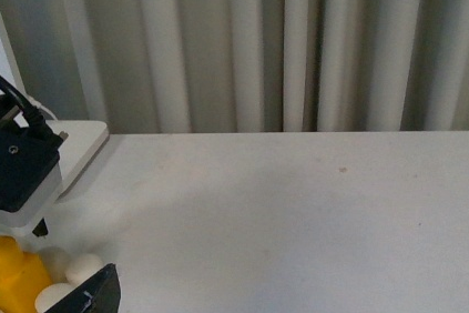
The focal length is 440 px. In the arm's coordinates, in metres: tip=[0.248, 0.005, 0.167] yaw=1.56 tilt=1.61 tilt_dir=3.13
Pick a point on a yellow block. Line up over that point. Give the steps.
Yellow block: at (7, 274)
Spot straight below the gripper: below the image
Error right in the image ~ -0.155 m
Error up in the image ~ 0.121 m
Image right, in the arm's axes = (cos(yaw), sin(yaw)) = (cos(1.56), sin(1.56)) = (0.011, 1.000)
Image up, in the arm's axes = (-sin(yaw), cos(yaw)) = (-1.000, 0.011)
Move = error right * image right + error up * image up = -0.155 * (0.011, 1.000) + 0.121 * (-1.000, 0.011) = (-0.123, -0.154) m
Target = tip + move = (0.248, 0.005) + (-0.123, -0.154) = (0.125, -0.149) m
Length of the move = sqrt((-0.123)**2 + (-0.154)**2) = 0.197 m
Lined up to begin with (within 0.02 m)? 0.197 >= 0.02, so no
